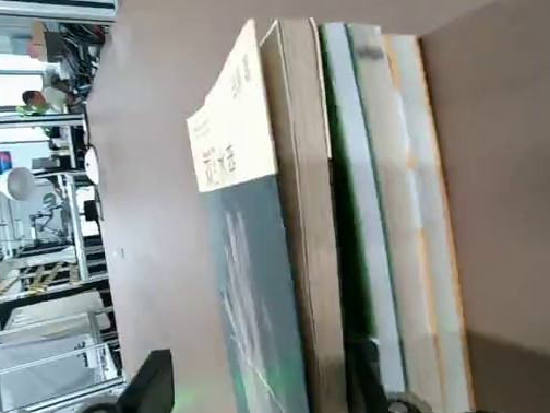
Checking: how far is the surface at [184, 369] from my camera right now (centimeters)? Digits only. 67.9
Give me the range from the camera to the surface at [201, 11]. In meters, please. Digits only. 0.394
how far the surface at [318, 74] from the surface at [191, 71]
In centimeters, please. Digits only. 33.6
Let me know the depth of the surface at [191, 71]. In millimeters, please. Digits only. 445
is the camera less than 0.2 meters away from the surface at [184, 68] No.
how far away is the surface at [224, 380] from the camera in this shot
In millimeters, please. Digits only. 487
